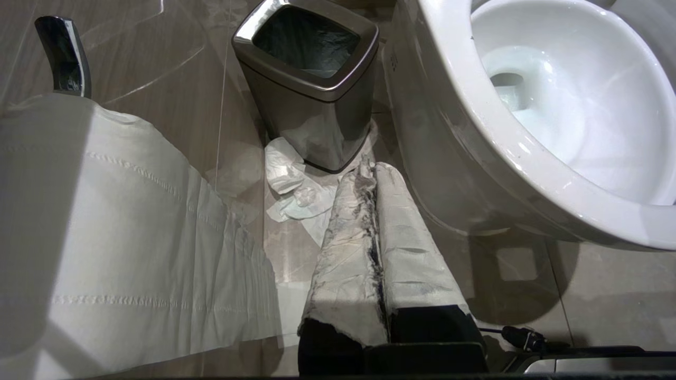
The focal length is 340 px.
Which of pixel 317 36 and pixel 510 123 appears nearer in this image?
pixel 510 123

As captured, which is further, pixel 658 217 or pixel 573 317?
pixel 573 317

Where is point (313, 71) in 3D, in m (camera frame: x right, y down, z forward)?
(-0.056, -0.266, 0.732)

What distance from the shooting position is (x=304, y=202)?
81.5cm

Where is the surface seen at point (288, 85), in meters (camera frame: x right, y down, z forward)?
(-0.088, -0.188, 0.585)

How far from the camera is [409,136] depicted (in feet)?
2.559

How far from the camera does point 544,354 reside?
18.51 inches

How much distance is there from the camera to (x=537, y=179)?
443mm

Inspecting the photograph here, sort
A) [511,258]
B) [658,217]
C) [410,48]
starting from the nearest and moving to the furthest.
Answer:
[658,217], [410,48], [511,258]

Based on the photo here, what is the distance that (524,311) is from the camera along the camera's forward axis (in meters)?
0.724

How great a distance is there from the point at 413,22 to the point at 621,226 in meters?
0.398

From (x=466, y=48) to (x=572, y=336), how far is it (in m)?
0.623

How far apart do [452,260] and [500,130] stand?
0.390 metres

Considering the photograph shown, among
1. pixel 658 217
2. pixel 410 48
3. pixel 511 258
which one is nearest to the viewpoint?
pixel 658 217

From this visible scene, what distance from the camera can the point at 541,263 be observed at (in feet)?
2.485

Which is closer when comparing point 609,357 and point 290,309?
point 609,357

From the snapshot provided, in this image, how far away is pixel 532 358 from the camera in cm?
45.6

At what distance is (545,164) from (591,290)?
1.521 ft

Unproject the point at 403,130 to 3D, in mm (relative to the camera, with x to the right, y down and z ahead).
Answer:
(153, -157, 822)

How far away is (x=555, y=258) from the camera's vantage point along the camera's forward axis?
757mm

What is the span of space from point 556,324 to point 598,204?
0.400 m

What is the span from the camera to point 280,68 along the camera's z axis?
574mm

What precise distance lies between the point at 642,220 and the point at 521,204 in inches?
5.41
